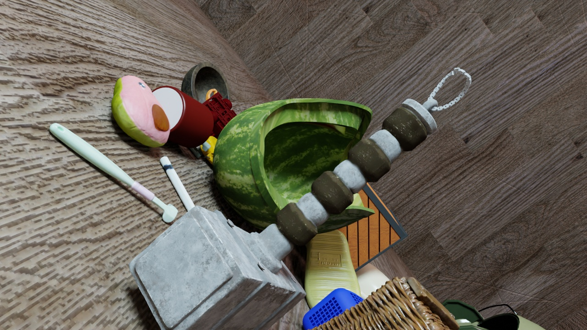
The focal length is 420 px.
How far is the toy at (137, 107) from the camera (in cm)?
54.5
